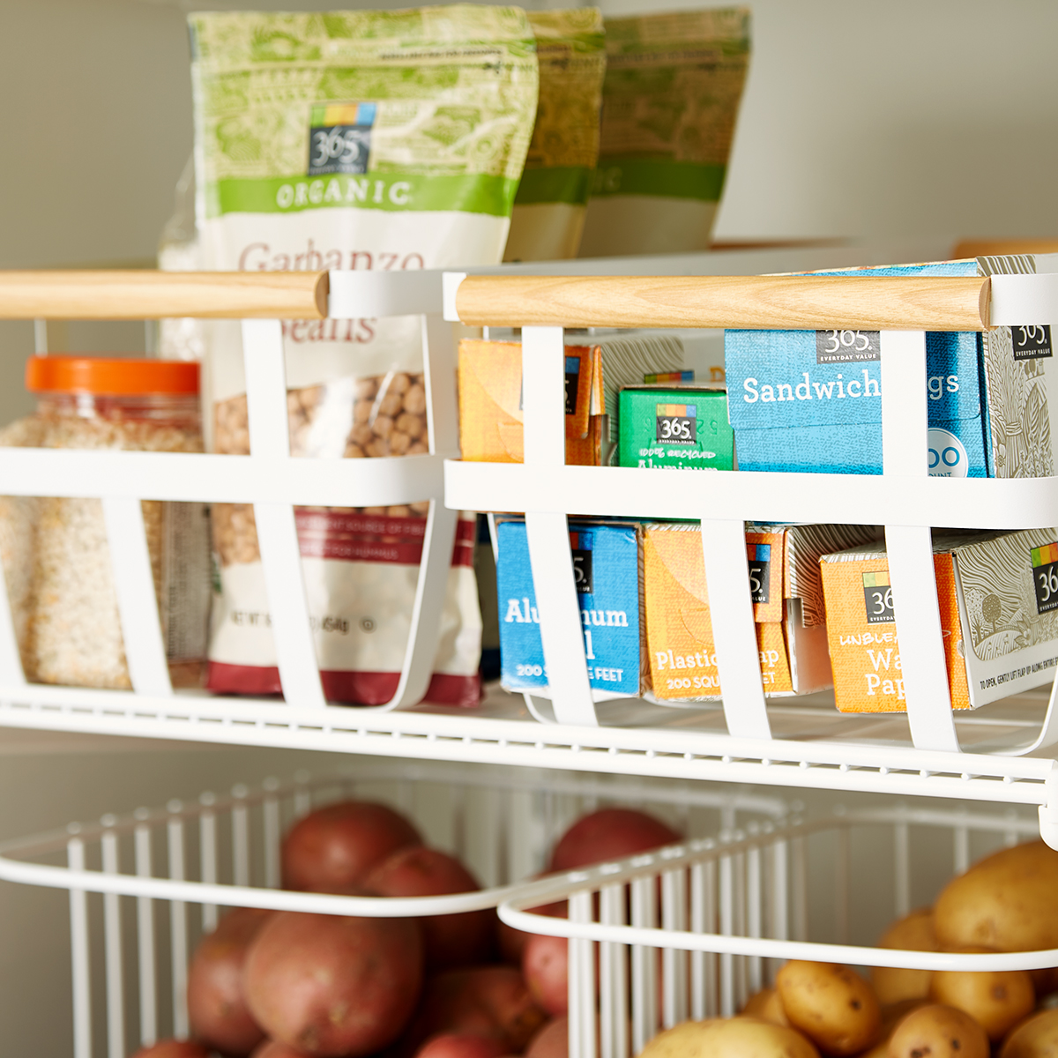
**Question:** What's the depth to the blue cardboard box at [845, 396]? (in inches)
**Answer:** 27.6 in

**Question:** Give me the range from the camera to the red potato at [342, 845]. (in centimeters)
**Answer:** 103.3 cm

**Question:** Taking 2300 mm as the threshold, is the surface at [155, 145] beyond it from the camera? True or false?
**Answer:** false

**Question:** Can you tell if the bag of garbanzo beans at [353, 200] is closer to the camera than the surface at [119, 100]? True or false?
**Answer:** true

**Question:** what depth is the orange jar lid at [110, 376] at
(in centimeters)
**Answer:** 84.1 cm

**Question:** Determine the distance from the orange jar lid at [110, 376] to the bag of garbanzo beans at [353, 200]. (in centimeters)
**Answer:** 11.4 cm

